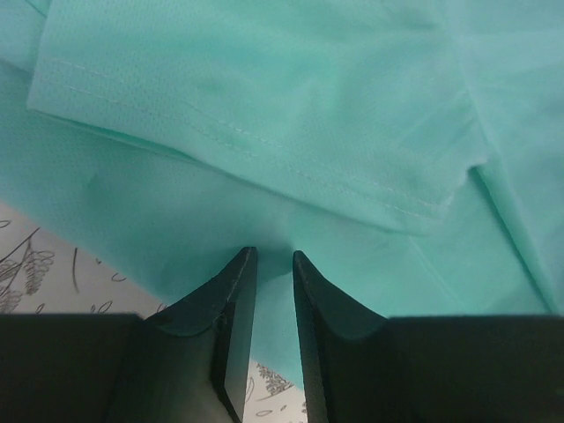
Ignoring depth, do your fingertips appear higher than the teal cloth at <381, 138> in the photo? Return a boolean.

False

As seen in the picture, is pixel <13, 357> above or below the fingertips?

Below

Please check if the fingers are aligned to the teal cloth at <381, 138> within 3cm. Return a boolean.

False

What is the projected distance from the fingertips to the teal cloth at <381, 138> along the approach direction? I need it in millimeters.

52

